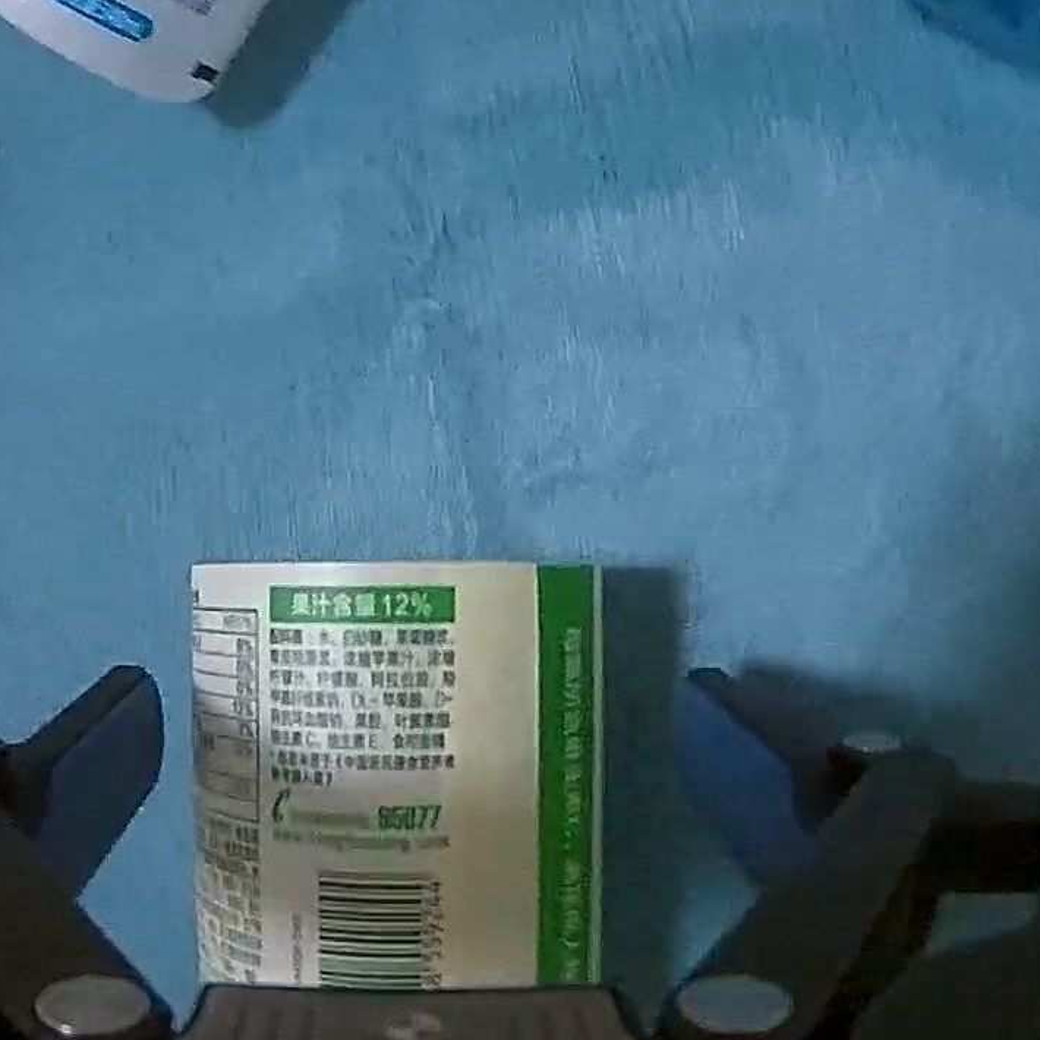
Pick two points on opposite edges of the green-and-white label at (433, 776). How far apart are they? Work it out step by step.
True size: about 5.4 cm
Endpoints: (195, 779), (601, 774)
Size in pixels = sqrt((601 - 195)^2 + (779 - 774)^2) = 406 px
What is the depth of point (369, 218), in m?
0.203
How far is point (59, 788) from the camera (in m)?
0.104
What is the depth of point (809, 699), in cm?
15.8
